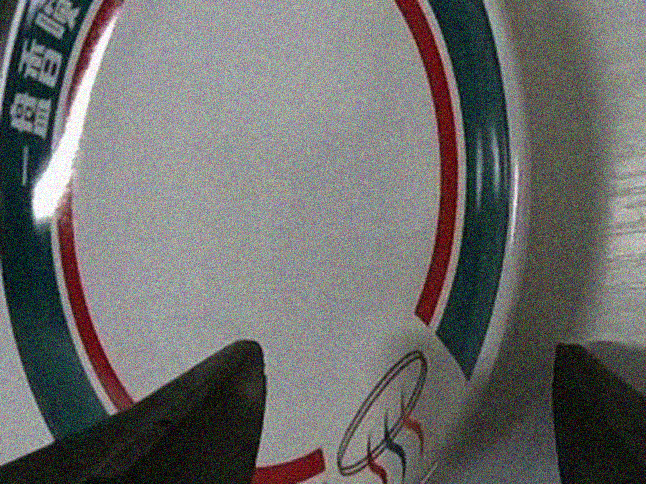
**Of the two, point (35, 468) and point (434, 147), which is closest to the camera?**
point (35, 468)

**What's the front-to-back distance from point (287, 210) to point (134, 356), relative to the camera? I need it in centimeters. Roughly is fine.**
4 cm

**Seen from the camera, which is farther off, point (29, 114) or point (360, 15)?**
point (29, 114)

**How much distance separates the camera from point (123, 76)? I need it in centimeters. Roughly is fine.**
24 cm

